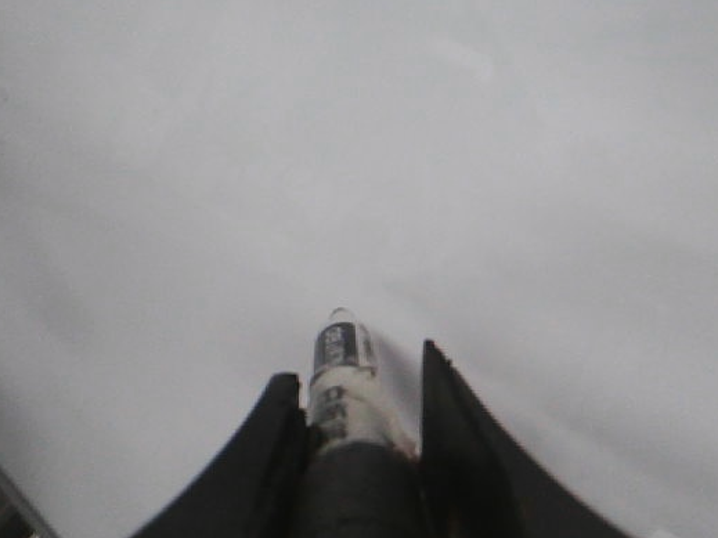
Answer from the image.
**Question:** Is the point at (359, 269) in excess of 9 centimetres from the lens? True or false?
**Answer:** true

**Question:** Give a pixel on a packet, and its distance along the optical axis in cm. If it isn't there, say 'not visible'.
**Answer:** not visible

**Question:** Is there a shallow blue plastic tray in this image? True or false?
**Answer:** false

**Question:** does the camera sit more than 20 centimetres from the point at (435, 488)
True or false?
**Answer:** false

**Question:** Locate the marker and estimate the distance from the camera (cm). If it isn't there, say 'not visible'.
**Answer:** (343, 354), 15.5 centimetres

